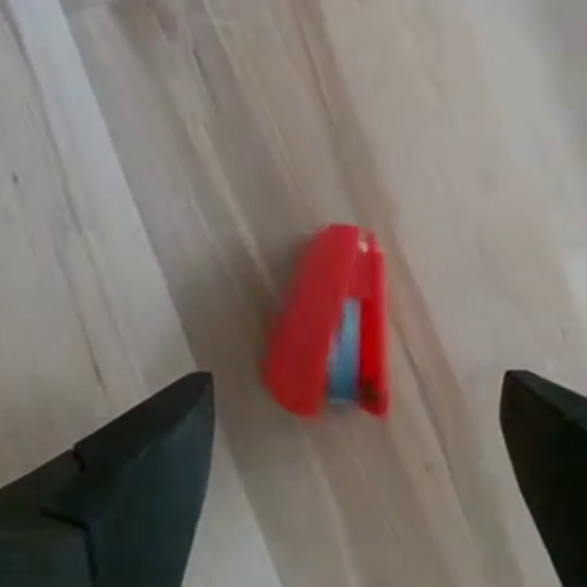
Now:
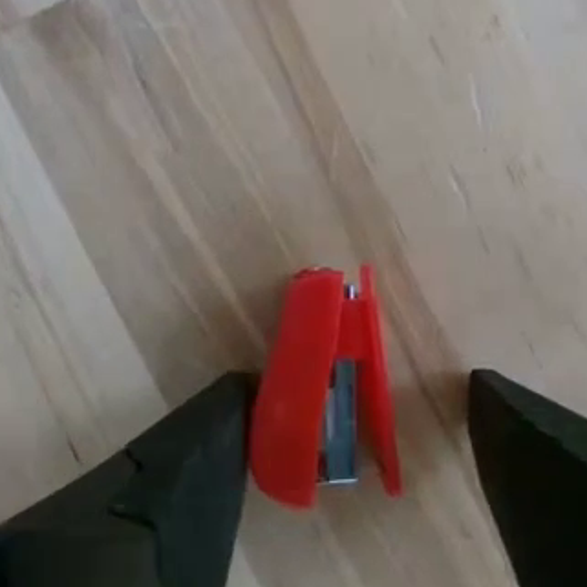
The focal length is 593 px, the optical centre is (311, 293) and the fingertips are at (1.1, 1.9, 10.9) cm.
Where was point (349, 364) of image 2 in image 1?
[356, 303]
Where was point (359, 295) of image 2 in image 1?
[369, 249]
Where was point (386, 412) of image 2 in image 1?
[382, 346]
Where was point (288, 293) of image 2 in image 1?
[305, 244]
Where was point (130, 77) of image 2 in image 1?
[190, 60]
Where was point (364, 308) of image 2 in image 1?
[373, 259]
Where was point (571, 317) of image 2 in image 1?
[519, 296]
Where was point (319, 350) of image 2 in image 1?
[335, 289]
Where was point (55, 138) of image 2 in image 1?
[118, 98]
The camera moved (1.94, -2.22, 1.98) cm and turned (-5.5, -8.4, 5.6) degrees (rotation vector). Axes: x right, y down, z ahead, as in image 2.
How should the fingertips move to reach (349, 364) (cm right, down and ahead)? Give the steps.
Match in image 1: (356, 303)
Lens distortion: small
Corrected for the turn = (356, 303) rotated by (5.5, 8.4, -5.6) degrees = (443, 237)
Parallax in y = 237 - 364 = -127 px
Pixels from centre = 237 - 293 = -56 px
Depth = (focal length · move down - pixels from centre · move ahead) / parallax = (593 · (-2.22) - (-56) · 1.98) / (-127) = (-1316.46 - (-110.88)) / (-127) = -1205.58 / (-127) = 9.5 cm
Right of the camera = (x - centre x) · depth / focal length = (349 - 311) · 9.5 / 593 = 0.6 cm
Down from the camera = (y - centre y) · depth / focal length = (364 - 293) · 9.5 / 593 = 1.1 cm
Offset = (right, down, depth) - fingertips = (0.6, 1.1, 9.5) - (1.1, 1.9, 10.9) = (-0.5, -0.8, -1.4) cm
Between the fingers? maybe
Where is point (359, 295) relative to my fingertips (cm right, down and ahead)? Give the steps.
Match in image 1: (369, 249)
Lens distortion: small
Corrected for the turn = (369, 249) rotated by (5.5, 8.4, -5.6) degrees = (452, 179)
Parallax in y = 179 - 295 = -116 px
Pixels from centre = 179 - 293 = -114 px
Depth = (focal length · move down - pixels from centre · move ahead) / parallax = (593 · (-2.22) - (-114) · 1.98) / (-116) = (-1316.46 - (-225.72)) / (-116) = -1090.74 / (-116) = 9.4 cm
Right of the camera = (x - centre x) · depth / focal length = (359 - 311) · 9.4 / 593 = 0.8 cm
Down from the camera = (y - centre y) · depth / focal length = (295 - 293) · 9.4 / 593 = 0.0 cm
Offset = (right, down, depth) - fingertips = (0.8, 0.0, 9.4) - (1.1, 1.9, 10.9) = (-0.3, -1.9, -1.5) cm
Between the fingers? no
